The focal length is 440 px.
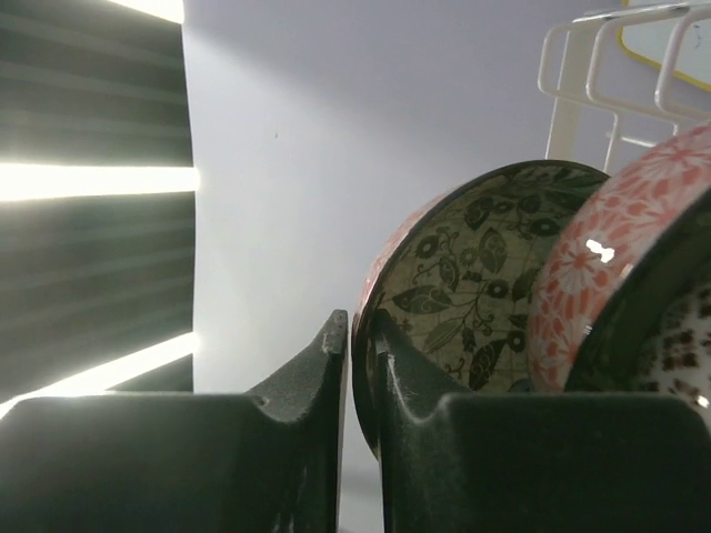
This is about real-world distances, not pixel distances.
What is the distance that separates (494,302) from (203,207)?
83.2 centimetres

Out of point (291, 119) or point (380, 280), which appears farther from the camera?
point (291, 119)

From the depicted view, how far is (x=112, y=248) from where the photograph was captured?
1.752m

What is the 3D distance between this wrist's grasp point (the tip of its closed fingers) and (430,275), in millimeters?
32

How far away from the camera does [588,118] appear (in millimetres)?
505

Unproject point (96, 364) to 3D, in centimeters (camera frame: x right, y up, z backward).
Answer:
(-110.1, -38.2, -178.2)

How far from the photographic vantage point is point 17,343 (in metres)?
1.530

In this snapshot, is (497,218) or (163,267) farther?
(163,267)

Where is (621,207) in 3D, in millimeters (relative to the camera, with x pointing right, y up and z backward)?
(60, 15, -100)

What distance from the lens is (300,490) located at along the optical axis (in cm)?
6.1

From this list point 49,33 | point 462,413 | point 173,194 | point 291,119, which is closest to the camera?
point 462,413

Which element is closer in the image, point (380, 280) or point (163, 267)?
point (380, 280)

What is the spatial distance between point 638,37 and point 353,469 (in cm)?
76.8

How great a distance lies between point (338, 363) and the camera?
10.4 centimetres

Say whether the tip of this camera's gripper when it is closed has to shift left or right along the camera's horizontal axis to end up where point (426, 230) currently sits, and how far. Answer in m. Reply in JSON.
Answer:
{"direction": "right", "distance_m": 0.023}

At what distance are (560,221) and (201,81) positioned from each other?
83.3cm

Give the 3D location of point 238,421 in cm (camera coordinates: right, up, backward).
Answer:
(-1.1, -1.3, -3.8)

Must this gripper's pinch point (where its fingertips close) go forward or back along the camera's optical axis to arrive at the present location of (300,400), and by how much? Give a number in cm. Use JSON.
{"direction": "back", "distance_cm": 7.5}

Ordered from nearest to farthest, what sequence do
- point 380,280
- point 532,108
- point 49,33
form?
point 380,280 → point 532,108 → point 49,33

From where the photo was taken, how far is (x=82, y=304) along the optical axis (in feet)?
5.552

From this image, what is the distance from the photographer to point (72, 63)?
5.113 feet

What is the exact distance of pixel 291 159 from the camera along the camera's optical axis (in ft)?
2.449

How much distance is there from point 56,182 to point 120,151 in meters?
0.324

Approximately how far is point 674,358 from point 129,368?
2151 millimetres

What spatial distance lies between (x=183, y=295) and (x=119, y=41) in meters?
1.106

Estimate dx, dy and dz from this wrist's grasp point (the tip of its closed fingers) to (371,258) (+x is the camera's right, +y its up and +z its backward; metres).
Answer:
(0.015, 0.039, -0.556)

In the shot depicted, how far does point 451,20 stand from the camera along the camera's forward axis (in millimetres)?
558
